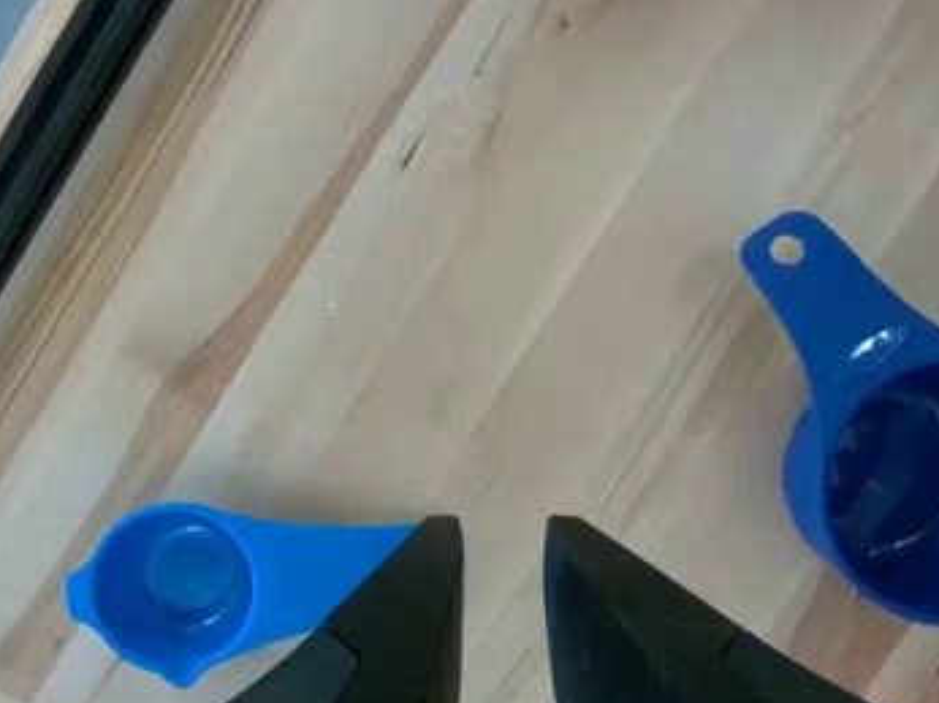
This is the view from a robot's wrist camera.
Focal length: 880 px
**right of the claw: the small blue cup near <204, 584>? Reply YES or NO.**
NO.

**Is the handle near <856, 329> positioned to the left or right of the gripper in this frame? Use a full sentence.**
From the hand's current position, the handle near <856, 329> is to the right.

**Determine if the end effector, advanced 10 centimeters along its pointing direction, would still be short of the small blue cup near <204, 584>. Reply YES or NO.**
YES.

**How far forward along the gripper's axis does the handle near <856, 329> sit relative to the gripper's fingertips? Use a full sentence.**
The forward distance from the fingertips along the tool axis to the handle near <856, 329> is 0.17 meters.

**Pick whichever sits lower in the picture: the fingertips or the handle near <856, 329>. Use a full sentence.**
The fingertips are lower in the picture.

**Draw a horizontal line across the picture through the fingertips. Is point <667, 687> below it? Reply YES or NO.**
YES.

